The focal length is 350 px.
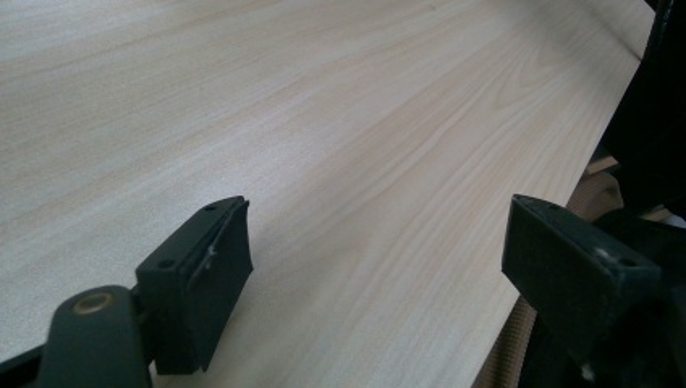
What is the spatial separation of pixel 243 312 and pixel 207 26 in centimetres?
12.4

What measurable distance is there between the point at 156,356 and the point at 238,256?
30mm

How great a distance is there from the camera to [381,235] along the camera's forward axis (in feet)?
0.49

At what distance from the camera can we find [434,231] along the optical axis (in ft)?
0.53

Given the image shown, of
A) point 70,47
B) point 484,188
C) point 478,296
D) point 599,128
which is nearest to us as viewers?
point 70,47

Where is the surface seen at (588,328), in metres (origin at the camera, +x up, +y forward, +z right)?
(-0.026, 0.067, 0.048)

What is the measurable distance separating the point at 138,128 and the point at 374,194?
0.10 m

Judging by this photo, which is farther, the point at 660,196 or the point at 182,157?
the point at 660,196

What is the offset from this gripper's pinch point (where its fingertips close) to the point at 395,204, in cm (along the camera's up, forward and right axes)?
(0.2, 4.5, 1.4)

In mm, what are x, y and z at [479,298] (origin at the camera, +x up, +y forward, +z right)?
(-47, 156, 62)

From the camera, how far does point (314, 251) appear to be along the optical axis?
134 millimetres

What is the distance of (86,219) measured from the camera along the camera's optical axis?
0.11 m

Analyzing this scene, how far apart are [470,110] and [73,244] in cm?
19.9

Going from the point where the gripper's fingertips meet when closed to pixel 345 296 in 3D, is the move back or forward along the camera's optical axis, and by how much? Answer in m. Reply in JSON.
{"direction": "forward", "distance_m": 0.019}

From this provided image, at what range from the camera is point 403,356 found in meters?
0.13

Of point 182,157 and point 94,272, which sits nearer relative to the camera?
point 94,272

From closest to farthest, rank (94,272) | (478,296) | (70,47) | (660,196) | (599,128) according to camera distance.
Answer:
(94,272)
(70,47)
(478,296)
(599,128)
(660,196)

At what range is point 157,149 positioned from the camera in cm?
12.5

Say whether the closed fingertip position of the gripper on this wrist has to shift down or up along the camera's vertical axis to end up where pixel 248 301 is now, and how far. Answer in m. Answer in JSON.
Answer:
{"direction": "down", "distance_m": 0.030}

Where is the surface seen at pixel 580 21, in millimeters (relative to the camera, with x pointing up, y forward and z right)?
(167, 338, 233)

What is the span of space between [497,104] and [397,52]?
74 millimetres

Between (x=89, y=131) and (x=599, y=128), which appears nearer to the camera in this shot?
(x=89, y=131)

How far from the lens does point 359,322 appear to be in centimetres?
13.0

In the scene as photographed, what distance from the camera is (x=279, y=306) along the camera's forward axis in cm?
12.1

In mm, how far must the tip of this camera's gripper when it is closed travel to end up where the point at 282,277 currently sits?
41

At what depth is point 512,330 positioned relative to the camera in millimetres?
220

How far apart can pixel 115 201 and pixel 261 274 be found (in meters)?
0.05
